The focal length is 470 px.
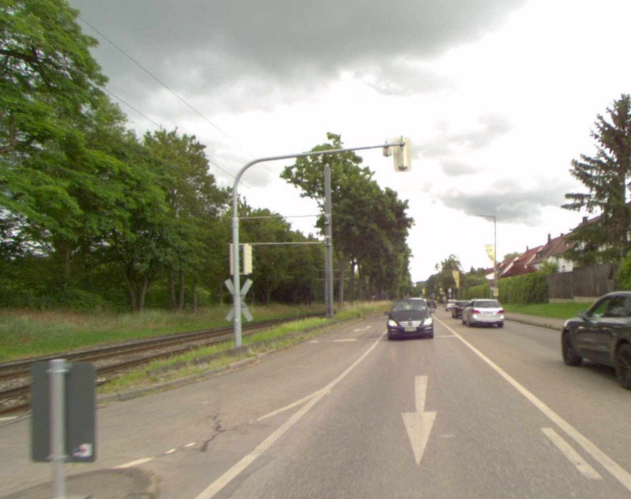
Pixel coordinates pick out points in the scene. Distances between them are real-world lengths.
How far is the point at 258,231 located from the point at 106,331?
31.8 m

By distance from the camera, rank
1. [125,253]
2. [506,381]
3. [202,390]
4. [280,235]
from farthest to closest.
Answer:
[280,235], [125,253], [202,390], [506,381]

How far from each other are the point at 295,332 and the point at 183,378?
368 inches

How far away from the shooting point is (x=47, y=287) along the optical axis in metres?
31.4

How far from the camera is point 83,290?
1265 inches

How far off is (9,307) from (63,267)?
3270 millimetres

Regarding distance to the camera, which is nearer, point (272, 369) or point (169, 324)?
point (272, 369)

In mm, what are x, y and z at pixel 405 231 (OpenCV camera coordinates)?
(8994, -1715, 45002)

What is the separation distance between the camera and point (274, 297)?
263 feet

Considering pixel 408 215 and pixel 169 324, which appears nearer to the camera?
pixel 169 324

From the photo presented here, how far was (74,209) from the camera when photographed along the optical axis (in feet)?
76.2

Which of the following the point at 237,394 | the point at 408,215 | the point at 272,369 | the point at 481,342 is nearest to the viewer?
the point at 237,394

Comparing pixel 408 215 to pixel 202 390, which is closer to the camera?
pixel 202 390

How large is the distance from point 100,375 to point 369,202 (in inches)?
976

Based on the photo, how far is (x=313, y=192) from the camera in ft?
130

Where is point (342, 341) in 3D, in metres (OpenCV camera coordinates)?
(1.22, 3.73, 18.92)

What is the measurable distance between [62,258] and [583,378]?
27.1 metres

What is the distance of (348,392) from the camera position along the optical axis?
8300mm

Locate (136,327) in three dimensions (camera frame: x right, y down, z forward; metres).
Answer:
(-9.14, 4.31, 27.73)

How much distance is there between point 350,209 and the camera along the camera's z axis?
36296 millimetres

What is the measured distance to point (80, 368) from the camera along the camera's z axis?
1662 centimetres

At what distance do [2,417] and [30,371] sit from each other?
25.2 feet

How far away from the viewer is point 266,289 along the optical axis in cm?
7136
